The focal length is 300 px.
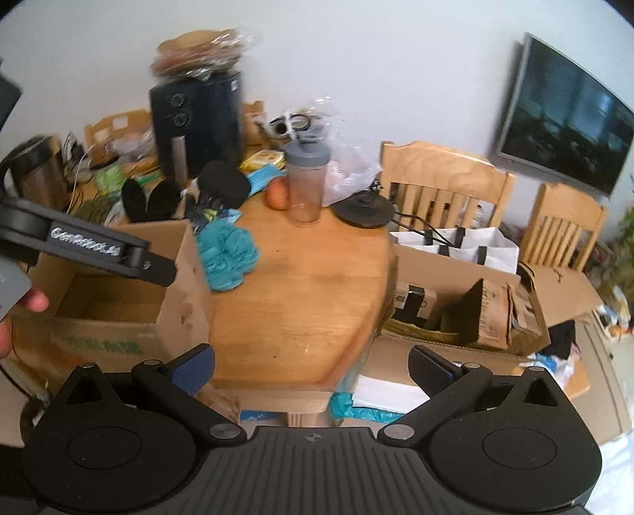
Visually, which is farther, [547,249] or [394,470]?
[547,249]

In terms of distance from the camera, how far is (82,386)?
0.072 meters

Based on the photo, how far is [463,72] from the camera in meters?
0.785

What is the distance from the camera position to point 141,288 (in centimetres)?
41.4

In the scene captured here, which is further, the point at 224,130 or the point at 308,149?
the point at 224,130

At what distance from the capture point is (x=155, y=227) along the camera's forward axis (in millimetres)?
341

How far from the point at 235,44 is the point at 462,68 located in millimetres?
783

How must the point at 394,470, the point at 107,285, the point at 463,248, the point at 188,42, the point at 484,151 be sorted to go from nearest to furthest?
the point at 394,470, the point at 107,285, the point at 188,42, the point at 463,248, the point at 484,151

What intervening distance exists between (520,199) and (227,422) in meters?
1.514

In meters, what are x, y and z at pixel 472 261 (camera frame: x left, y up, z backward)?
(-0.387, 0.032, -0.651)

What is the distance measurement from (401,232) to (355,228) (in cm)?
22.4

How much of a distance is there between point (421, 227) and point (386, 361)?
41.7 cm

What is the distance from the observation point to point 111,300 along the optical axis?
1.404 feet

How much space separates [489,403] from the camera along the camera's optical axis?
0.270 feet

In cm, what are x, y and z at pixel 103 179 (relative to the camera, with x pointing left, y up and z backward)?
(57.2, 26.1, -63.2)

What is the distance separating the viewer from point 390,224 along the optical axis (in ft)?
2.597

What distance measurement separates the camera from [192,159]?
2.268ft

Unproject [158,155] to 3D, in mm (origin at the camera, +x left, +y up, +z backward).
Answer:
(429, 332, -700)

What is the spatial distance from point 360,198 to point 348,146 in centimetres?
13.5

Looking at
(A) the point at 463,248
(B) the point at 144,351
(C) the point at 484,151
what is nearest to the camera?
(B) the point at 144,351

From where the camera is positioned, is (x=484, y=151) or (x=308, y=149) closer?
(x=308, y=149)

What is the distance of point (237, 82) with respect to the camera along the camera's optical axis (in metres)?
0.640

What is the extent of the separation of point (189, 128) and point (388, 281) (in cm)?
58.8
